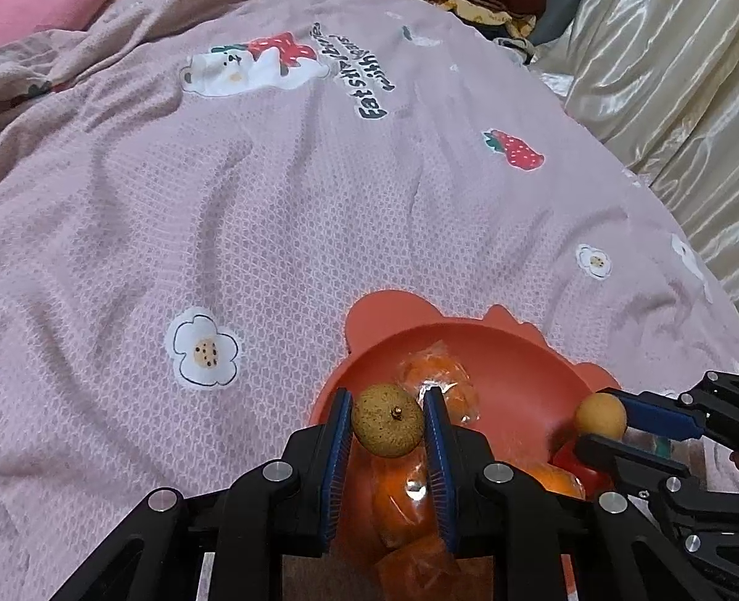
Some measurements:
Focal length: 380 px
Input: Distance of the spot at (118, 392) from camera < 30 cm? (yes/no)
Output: yes
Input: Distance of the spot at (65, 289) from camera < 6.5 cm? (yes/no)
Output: no
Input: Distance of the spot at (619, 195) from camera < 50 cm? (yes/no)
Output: yes
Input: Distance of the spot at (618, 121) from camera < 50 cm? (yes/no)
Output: no
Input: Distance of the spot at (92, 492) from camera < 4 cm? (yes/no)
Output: no
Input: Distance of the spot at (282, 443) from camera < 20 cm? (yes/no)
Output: yes
